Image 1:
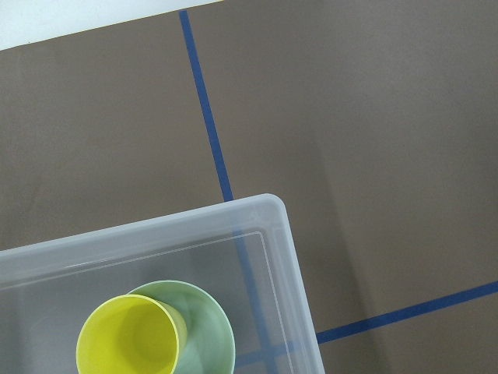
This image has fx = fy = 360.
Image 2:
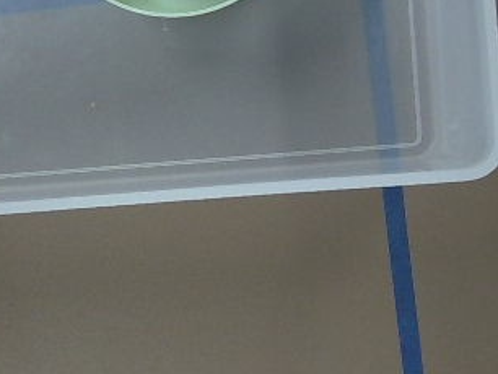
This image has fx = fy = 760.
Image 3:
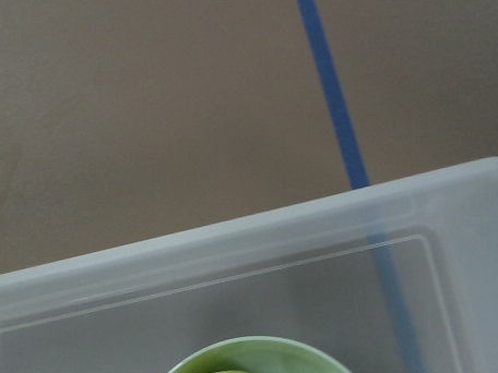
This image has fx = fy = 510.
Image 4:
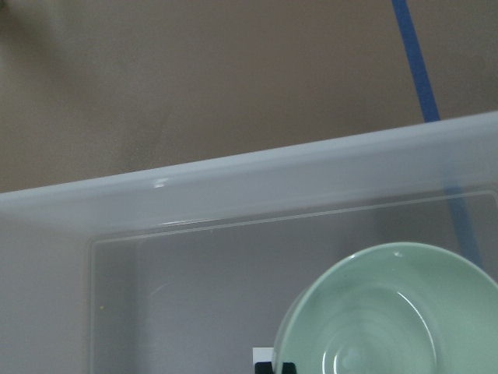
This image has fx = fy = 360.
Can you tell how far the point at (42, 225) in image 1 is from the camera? Close to 0.378m.
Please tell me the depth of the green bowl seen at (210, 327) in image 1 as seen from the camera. About 0.348m from the camera.
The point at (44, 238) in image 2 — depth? Somewhere near 0.385m.
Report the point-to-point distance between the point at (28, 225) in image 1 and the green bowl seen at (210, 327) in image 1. My estimate is 0.218m.
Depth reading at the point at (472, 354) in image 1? That's 0.345m.
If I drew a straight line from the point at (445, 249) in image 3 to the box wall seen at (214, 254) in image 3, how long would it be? Around 0.125m, point to point.
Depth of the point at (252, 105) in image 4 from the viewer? Its depth is about 0.275m.
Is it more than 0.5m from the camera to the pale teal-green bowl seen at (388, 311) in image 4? No.
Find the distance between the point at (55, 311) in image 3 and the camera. Close to 0.289m.
